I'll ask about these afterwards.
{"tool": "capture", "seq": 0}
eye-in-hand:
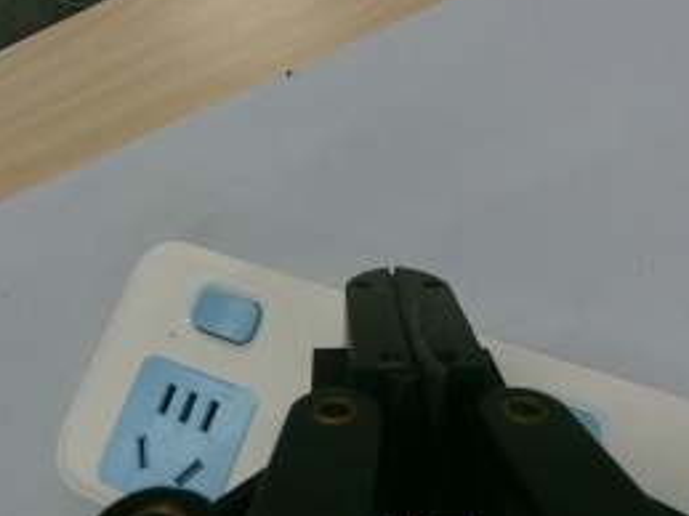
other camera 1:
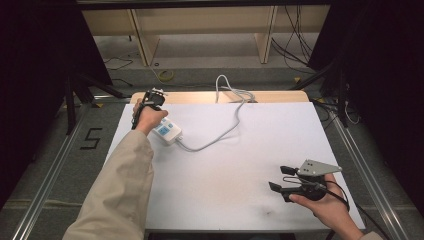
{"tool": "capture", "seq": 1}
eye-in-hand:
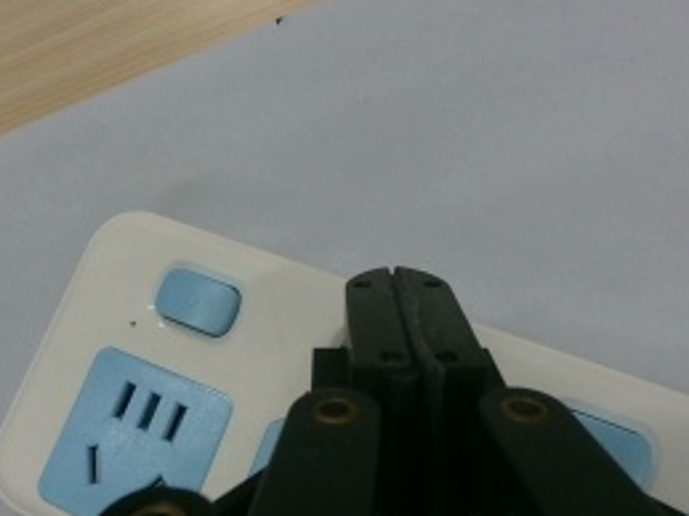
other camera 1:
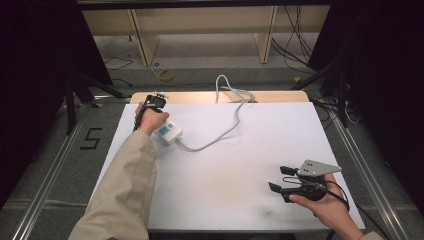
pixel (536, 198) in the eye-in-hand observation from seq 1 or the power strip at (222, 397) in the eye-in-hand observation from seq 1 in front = power strip at (222, 397) in the eye-in-hand observation from seq 1
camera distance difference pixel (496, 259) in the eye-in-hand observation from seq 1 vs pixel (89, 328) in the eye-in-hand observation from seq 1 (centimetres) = 2.2
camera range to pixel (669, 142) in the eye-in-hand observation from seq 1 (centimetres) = 15.1
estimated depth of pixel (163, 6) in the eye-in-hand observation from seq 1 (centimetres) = 21.8
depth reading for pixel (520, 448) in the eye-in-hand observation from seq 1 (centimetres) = 6.3
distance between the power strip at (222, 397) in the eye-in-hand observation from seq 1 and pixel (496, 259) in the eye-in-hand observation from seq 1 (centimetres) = 7.7
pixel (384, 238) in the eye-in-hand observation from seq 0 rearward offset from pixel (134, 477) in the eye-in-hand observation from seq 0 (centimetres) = 4.2
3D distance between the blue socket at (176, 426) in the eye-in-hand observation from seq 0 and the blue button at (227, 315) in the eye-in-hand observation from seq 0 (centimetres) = 3.0
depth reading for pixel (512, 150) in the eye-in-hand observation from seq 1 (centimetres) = 15.7
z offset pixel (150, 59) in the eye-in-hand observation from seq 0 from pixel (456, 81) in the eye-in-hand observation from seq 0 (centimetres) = 5.5
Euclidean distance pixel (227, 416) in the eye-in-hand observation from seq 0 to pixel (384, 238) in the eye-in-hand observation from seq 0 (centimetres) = 7.4
